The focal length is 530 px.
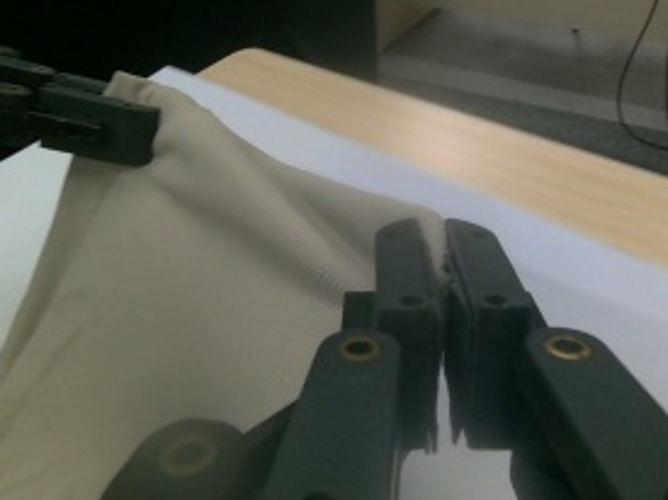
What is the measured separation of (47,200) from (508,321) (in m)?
0.44

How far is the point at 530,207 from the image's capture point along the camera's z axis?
1.203ft

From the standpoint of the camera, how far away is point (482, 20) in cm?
195.0

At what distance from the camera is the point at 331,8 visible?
1.35 metres

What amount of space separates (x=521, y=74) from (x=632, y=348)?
1596 mm

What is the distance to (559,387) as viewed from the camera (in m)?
0.06

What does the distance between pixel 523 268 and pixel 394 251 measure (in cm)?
22.8

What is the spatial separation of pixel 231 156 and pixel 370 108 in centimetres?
32.2

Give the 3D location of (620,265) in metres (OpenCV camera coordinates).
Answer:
(0.167, 0.009, 0.292)

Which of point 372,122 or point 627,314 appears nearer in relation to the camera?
point 627,314

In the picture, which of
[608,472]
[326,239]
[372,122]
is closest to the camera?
[608,472]

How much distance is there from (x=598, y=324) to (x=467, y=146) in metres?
0.20

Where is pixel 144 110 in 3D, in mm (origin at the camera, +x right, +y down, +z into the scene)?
(-70, -52, 203)

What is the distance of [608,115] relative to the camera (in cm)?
143.1

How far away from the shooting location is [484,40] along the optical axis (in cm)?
185.0

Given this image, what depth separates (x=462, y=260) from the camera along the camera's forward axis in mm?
94

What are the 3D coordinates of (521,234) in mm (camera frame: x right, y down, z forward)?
(118, -10, 322)

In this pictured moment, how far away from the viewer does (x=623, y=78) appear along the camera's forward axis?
59.93 inches

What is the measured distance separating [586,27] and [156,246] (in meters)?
1.39

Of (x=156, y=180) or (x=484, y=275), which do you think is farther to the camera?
(x=156, y=180)

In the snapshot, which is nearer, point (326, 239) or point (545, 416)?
point (545, 416)

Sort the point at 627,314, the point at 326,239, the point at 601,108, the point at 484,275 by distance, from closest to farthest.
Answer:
the point at 484,275 < the point at 326,239 < the point at 627,314 < the point at 601,108

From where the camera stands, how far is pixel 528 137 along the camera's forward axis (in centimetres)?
42.0
